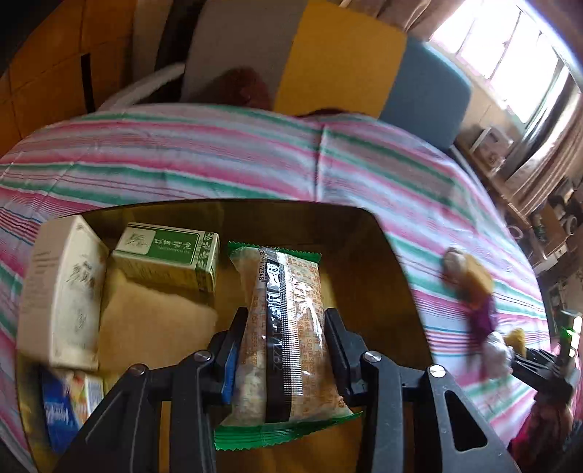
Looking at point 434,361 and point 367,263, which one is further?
point 367,263

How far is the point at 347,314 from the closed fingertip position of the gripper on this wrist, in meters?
0.070

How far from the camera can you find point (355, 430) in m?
0.126

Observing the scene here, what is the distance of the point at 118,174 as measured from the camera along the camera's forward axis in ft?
0.657

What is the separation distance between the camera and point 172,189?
0.204 meters

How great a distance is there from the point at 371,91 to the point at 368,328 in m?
0.804

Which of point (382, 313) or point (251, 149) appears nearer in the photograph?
point (382, 313)

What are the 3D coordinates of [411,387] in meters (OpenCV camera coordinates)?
(0.045, 0.049, 0.062)

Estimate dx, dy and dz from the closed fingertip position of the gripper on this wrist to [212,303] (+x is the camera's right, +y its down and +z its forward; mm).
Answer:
(-54, 2, 25)

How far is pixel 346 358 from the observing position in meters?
0.077

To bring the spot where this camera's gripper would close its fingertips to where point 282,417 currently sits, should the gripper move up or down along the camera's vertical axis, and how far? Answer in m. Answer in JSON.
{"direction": "down", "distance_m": 0.028}

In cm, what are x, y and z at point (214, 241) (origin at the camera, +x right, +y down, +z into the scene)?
(-4.8, -0.8, 14.3)

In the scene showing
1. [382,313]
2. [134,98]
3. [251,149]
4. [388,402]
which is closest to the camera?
[388,402]

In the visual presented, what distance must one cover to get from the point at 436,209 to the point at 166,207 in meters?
0.384

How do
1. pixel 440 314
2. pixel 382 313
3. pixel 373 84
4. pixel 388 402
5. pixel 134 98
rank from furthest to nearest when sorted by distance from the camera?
1. pixel 373 84
2. pixel 134 98
3. pixel 440 314
4. pixel 382 313
5. pixel 388 402

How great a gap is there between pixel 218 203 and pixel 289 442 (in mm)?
177

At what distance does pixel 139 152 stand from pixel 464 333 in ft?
1.572

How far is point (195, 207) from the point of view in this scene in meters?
0.144

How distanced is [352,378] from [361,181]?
0.897ft

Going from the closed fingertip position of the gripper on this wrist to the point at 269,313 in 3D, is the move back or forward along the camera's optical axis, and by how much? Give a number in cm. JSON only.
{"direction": "back", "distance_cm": 3.4}

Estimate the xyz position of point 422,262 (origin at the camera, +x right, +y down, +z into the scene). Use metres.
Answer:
(0.168, 0.010, 0.241)

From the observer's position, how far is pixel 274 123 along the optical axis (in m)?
0.306

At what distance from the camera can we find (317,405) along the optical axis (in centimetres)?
7.5

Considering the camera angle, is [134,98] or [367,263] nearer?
[367,263]

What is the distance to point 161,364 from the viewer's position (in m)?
0.123

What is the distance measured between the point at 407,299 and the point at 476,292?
195mm

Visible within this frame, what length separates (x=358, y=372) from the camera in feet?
0.230
